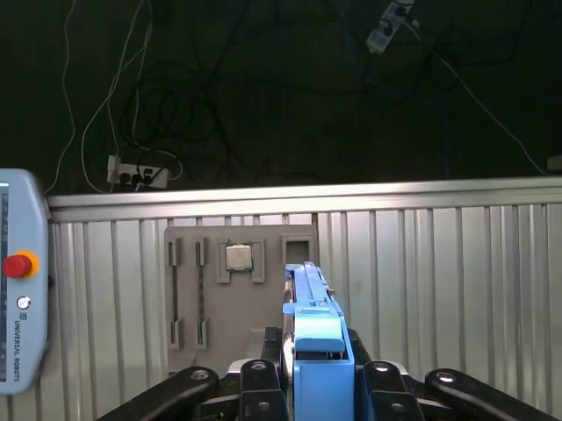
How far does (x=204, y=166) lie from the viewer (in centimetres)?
131.4

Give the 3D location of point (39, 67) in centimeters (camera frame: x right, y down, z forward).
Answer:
(-93.7, -57.1, 132.9)

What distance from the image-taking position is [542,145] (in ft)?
4.359

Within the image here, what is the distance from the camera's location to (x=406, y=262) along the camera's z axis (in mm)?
482

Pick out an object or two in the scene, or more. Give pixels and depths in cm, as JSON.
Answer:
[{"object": "ribbed silver metal table", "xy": [439, 281], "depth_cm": 48.2}, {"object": "round red button", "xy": [18, 264], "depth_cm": 42.7}, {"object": "disk", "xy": [312, 303], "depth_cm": 14.8}, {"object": "pale blue-grey control pendant", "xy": [18, 290], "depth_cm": 44.6}, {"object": "small square silver processor chip", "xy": [238, 256], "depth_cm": 46.1}, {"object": "flat grey fixture plate", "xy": [189, 299], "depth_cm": 47.3}]

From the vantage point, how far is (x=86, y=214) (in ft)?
1.574

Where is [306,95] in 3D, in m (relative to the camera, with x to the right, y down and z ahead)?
(0.098, -0.455, 1.311)

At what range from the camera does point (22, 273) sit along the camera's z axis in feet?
1.406

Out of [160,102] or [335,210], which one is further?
[160,102]

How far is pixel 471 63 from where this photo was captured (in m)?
1.314

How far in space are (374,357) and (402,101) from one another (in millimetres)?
1099

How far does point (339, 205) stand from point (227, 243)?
161 mm

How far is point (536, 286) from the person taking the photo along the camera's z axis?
483 mm

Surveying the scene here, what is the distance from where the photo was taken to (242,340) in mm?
478

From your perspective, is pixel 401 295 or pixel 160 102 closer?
pixel 401 295

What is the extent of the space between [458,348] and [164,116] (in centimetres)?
122.2

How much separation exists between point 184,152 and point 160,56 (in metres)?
0.380

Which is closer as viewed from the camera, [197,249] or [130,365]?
[197,249]
